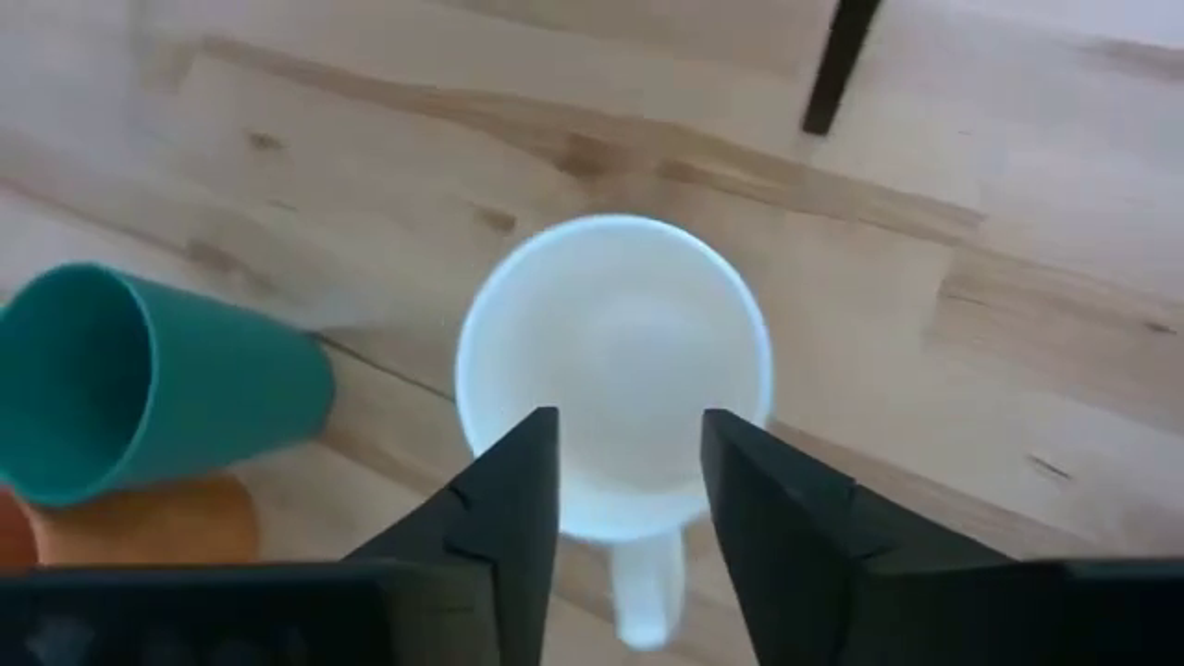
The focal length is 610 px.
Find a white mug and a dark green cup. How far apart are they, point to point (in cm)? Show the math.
White mug: pixel (615, 332), depth ≈ 18.4 cm
Dark green cup: pixel (161, 382), depth ≈ 18.8 cm
Difference across the image ≈ 14.3 cm
Depth difference = 18.8 − 18.4 = 0.4 cm
Straight-line distance = √(difference across the image² + depth difference²) = √(14.3² + 0.4²) = 14.3 cm
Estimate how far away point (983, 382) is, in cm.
22.0
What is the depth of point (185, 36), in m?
0.339
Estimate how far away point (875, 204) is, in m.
0.236
